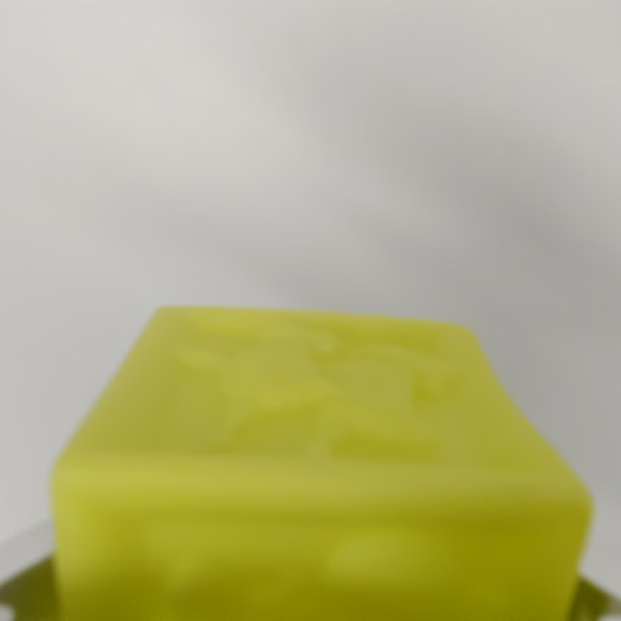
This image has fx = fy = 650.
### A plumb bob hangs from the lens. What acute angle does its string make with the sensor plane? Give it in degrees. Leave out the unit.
74

